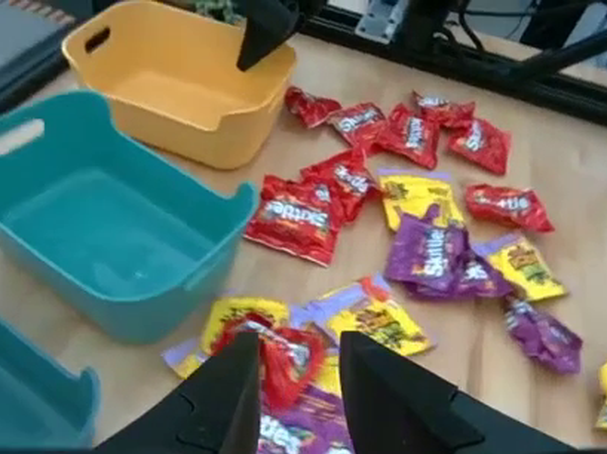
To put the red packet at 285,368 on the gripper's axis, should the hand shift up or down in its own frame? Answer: Down
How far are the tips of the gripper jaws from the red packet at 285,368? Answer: Approximately 200 mm
